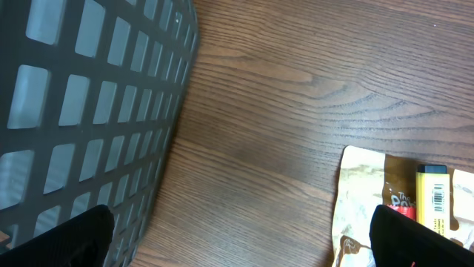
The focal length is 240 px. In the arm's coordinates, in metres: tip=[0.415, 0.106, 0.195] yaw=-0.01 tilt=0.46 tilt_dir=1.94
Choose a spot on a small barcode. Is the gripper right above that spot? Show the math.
Small barcode: at (438, 189)
Spot straight below the gripper: (267, 157)
Error right in the image ≈ 0.161 m
Error up in the image ≈ -0.020 m
Image right, in the arm's axes = (cos(yaw), sin(yaw)) = (cos(-0.01), sin(-0.01)) = (1.000, -0.010)
Image up, in the arm's axes = (-sin(yaw), cos(yaw)) = (0.010, 1.000)
Move = error right × image right + error up × image up = 0.161 × (1.000, -0.010) + (-0.020) × (0.010, 1.000) = (0.161, -0.022) m
Target = tip + move = (0.415, 0.106) + (0.161, -0.022) = (0.576, 0.084) m
Length of the move = √(0.161² + (-0.022)²) = 0.162 m
Lined up (within 0.02 m)? 0.162 ≥ 0.02, so no
